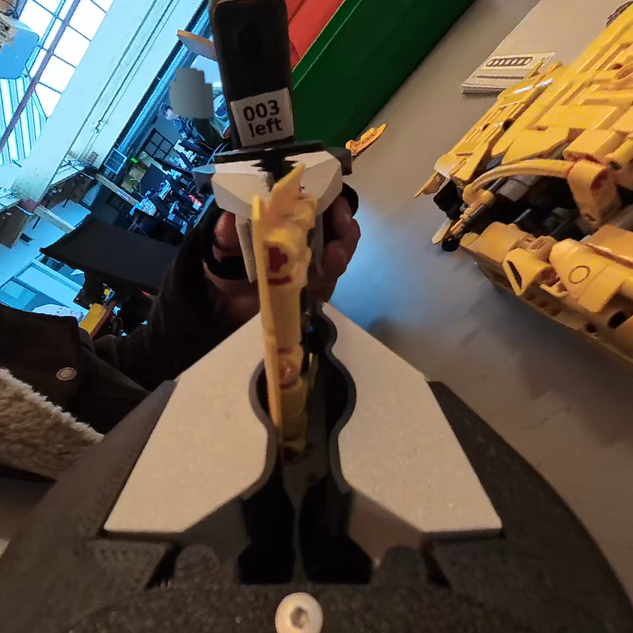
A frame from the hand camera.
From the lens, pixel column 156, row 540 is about 2.3 in away.
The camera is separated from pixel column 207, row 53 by 50.5 in.
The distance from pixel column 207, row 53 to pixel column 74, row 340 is 49.6 in.
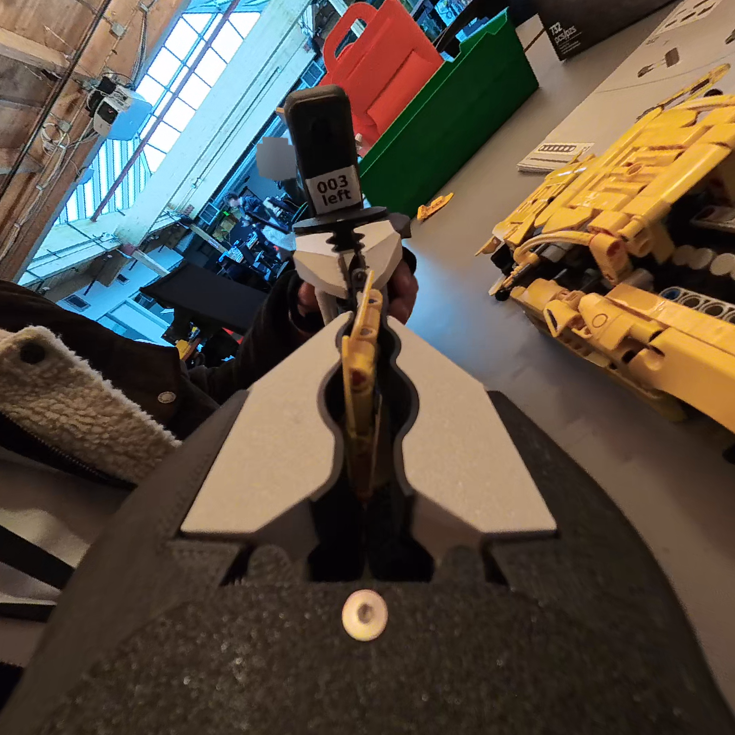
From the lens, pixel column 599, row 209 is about 5.9 in away.
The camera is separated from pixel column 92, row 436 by 10.9 in.
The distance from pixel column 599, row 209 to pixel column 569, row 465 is 4.9 in.
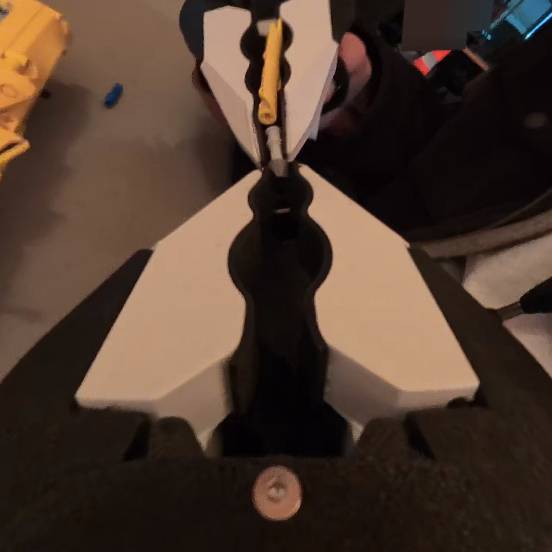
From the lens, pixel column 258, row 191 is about 4.5 in away.
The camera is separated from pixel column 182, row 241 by 3.8 in.
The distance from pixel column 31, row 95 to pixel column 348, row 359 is 6.5 in.
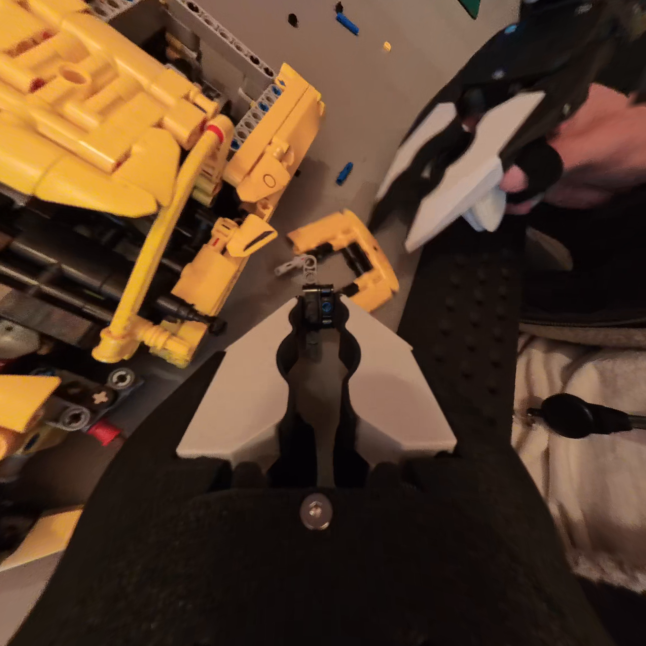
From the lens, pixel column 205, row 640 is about 1.5 in away.
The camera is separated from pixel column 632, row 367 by 8.4 in.
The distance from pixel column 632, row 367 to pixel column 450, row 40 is 18.2 in.
